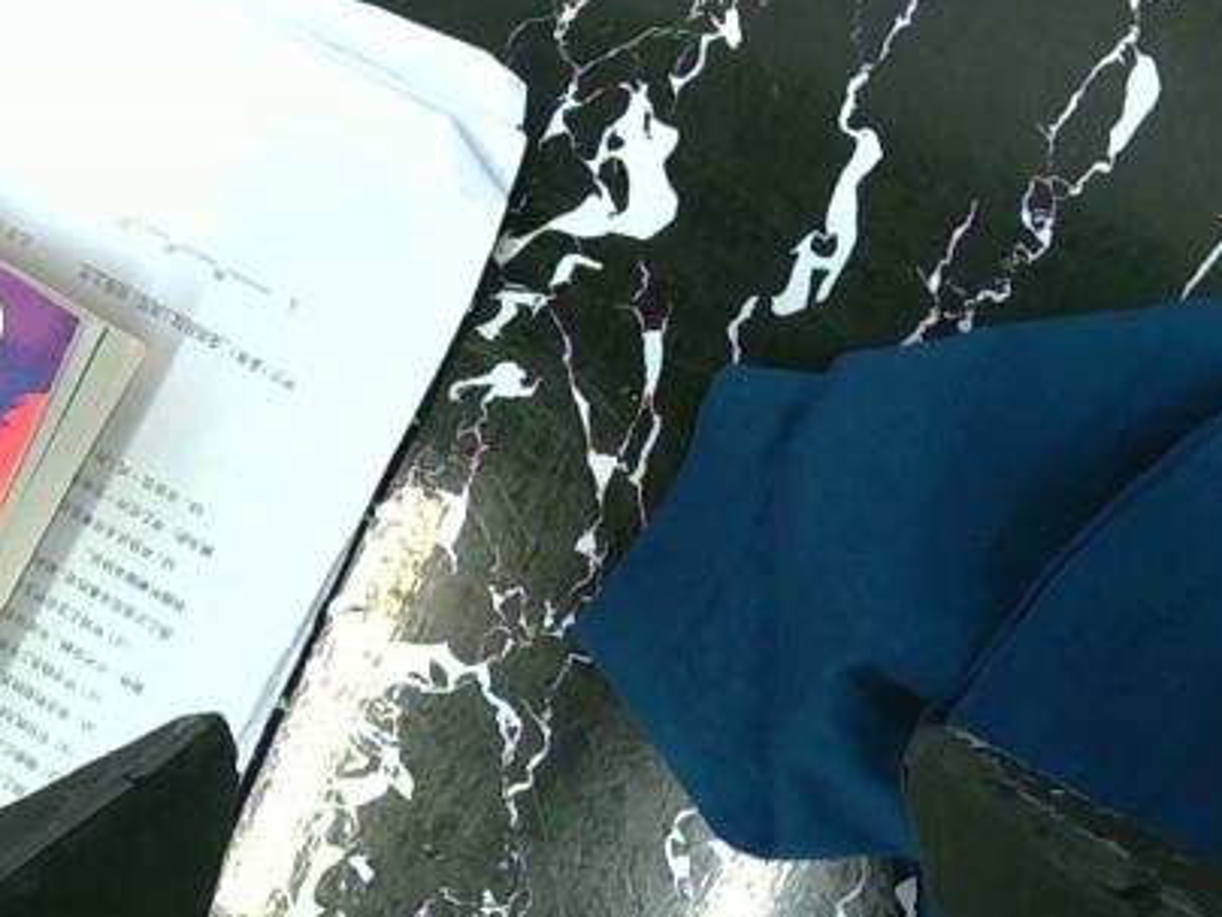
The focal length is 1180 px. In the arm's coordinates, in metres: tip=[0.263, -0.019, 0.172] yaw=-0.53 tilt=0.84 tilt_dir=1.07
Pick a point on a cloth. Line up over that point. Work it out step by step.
Cloth: pixel (1208, 555)
Going straight down, the gripper lands at: (591, 667)
Gap right in the picture ≈ 0.133 m
Gap up in the picture ≈ 0.030 m
Picture right, in the arm's axes = (cos(yaw), sin(yaw)) = (cos(-0.53), sin(-0.53)) = (0.863, -0.506)
Picture up, in the arm's axes = (-sin(yaw), cos(yaw)) = (0.506, 0.863)
Move = gap right * picture right + gap up * picture up = 0.133 * (0.863, -0.506) + 0.030 * (0.506, 0.863) = (0.130, -0.041) m
Goal = tip + move = (0.263, -0.019) + (0.130, -0.041) = (0.393, -0.060) m
Length of the move = sqrt(0.130^2 + (-0.041)^2) = 0.136 m
Lined up already (within 0.02 m)? 0.136 >= 0.02, so no
